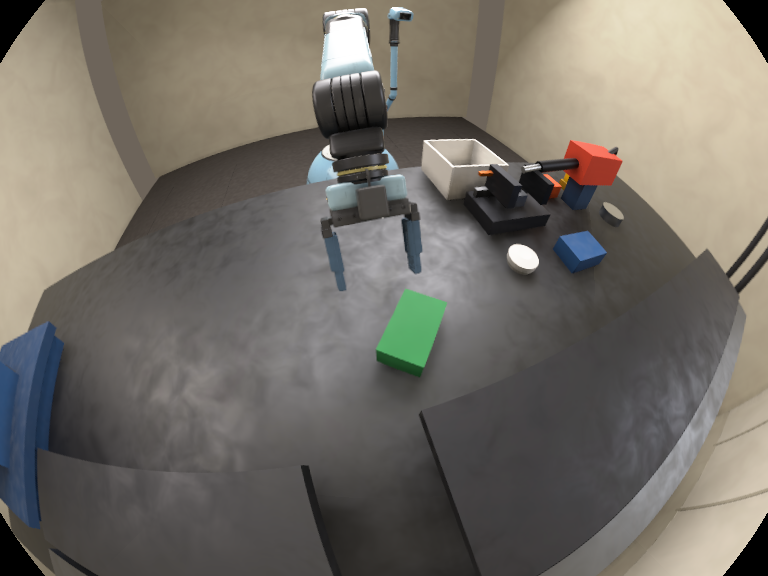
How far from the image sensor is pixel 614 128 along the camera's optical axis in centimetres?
149.1

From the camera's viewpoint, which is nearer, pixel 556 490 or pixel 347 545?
pixel 556 490

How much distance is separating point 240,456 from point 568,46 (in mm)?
3649

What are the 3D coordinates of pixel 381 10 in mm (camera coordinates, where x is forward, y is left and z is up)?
(2214, 34, 3730)

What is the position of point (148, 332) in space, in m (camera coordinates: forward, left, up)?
(0.467, 0.571, -0.108)

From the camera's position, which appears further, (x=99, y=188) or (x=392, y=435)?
(x=99, y=188)

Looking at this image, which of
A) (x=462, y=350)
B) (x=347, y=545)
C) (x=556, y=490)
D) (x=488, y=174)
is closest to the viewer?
(x=556, y=490)

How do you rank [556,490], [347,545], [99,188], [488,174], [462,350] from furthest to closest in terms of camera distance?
[99,188] → [488,174] → [462,350] → [347,545] → [556,490]

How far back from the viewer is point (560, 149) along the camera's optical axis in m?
2.254

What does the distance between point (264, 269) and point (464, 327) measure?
45.6cm

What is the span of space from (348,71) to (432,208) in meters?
0.493

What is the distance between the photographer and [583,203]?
29.07 inches

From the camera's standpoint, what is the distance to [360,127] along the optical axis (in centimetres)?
27.2

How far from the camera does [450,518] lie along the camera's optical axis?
11.25 inches

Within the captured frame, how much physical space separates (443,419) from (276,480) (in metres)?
0.205

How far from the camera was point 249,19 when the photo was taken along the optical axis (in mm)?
1842

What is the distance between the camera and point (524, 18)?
1692 millimetres

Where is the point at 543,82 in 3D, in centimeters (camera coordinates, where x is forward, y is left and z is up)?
(203.0, -181.8, 234.2)

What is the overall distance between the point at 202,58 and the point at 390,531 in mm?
4494

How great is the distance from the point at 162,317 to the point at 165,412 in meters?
0.244

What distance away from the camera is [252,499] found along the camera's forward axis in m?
0.209

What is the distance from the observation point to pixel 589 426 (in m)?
0.252

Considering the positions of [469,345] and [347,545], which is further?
[469,345]
